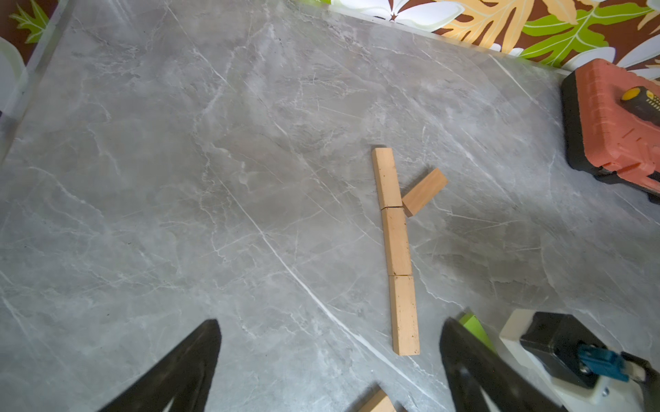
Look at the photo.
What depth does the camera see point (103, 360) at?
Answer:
Estimated at 20.2 cm.
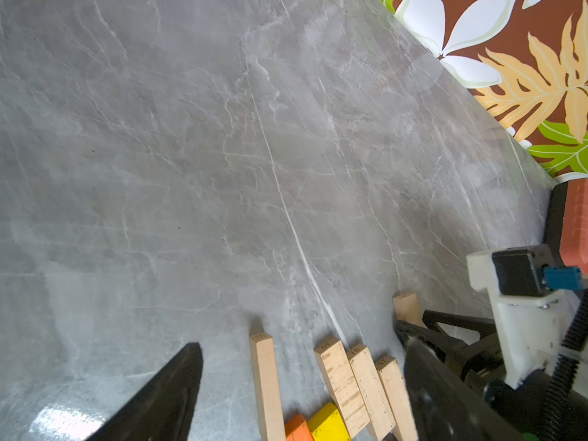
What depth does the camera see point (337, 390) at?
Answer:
Estimated at 22.6 cm.
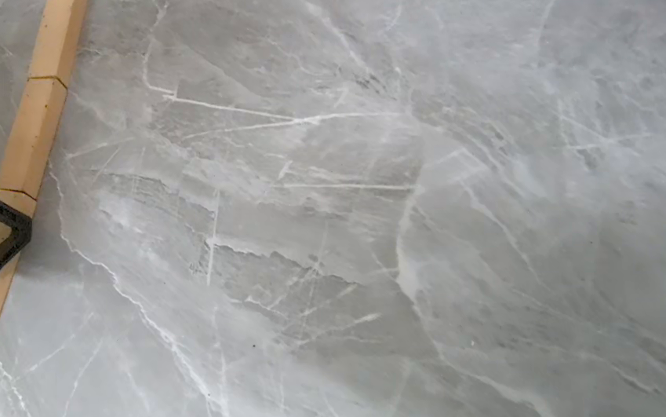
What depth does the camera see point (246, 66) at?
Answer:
Estimated at 31.8 cm.
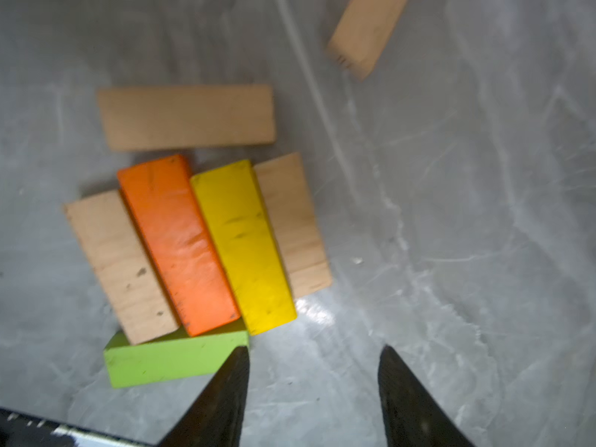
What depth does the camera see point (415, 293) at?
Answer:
Estimated at 17.8 cm.
